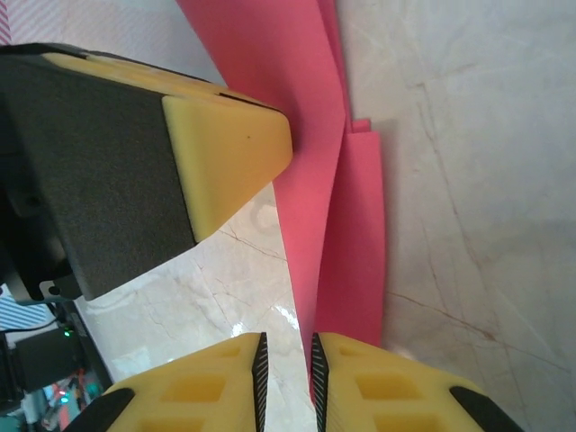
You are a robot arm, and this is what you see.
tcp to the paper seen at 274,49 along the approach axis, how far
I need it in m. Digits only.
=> 0.05
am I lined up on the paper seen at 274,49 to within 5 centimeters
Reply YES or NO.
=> NO
